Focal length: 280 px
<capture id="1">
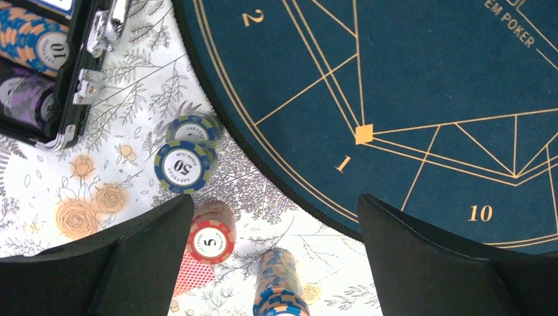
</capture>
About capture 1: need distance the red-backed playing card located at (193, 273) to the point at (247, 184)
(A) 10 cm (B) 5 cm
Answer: A
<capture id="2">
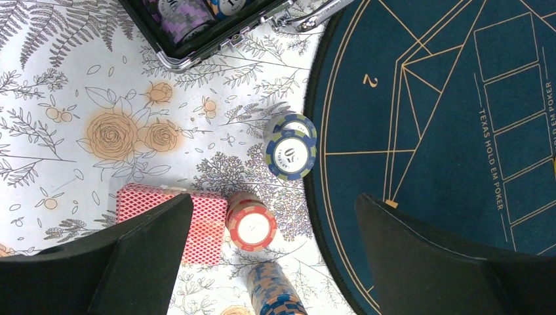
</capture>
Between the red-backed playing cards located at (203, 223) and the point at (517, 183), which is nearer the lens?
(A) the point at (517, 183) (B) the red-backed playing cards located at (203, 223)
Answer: B
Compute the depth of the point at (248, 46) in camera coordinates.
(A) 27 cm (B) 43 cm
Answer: A
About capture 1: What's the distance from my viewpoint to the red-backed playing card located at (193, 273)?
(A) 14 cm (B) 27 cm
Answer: B
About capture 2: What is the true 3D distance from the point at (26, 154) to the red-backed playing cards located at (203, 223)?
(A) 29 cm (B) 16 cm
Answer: B
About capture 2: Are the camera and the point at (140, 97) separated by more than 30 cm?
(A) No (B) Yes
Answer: A
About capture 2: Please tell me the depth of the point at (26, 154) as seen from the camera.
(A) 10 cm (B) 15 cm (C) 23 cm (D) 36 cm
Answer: C
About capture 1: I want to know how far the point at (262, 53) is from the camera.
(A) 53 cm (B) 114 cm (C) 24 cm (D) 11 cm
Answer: C
